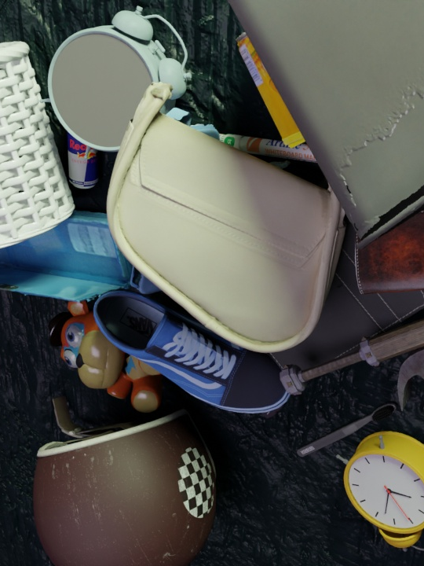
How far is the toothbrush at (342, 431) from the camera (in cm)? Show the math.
Opposite edges: (298, 454), (396, 404)
Real size parallel to the image plane ~ 12.8 cm
Size in pixels = sqrt((396 - 298)**2 + (454 - 404)**2) = 110 px
Focal length ~ 720 px
Depth = focal length * real size / size in pixels = 720 * 12.8 / 110 = 83.8 cm
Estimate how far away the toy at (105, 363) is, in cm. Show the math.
Opposite edges: (56, 314), (154, 411)
Real size parallel to the image plane ~ 17.2 cm
Size in pixels = sqrt((154 - 56)**2 + (411 - 314)**2) = 138 px
Depth = focal length * real size / size in pixels = 720 * 17.2 / 138 = 89.7 cm
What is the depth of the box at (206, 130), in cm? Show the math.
Opposite edges: (190, 112), (151, 294)
Real size parallel to the image plane ~ 19.5 cm
Size in pixels = sqrt((190 - 151)**2 + (294 - 112)**2) = 186 px
Depth = focal length * real size / size in pixels = 720 * 19.5 / 186 = 75.5 cm
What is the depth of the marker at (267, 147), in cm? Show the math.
Opposite edges: (222, 141), (312, 154)
Real size parallel to the image plane ~ 9.0 cm
Size in pixels = sqrt((312 - 222)**2 + (154 - 141)**2) = 91 px
Depth = focal length * real size / size in pixels = 720 * 9.0 / 91 = 71.2 cm
